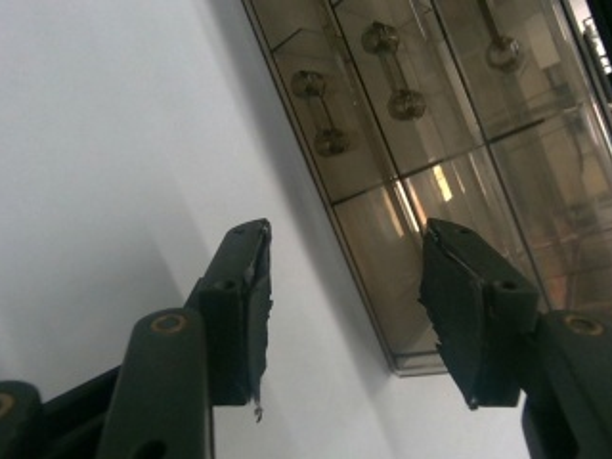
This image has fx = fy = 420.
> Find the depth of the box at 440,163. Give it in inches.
6.0 in
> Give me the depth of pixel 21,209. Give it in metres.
0.098 m
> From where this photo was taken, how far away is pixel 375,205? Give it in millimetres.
170 mm
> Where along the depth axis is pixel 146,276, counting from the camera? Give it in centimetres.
11.6 cm
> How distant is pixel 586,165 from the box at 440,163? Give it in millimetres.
45 mm
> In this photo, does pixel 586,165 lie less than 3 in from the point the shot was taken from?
no
